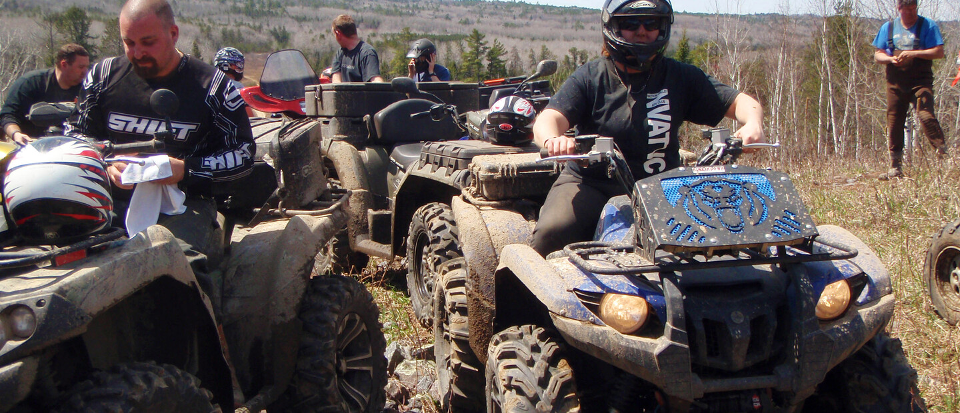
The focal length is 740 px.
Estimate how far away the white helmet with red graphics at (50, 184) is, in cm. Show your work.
Edge pixels: (2, 190), (110, 190)
Real size ≈ 29.7 cm
Size in pixels = 110 - 2 = 108 px
Depth = focal length × real size / size in pixels = 740 × 29.7 / 108 = 203.5 cm
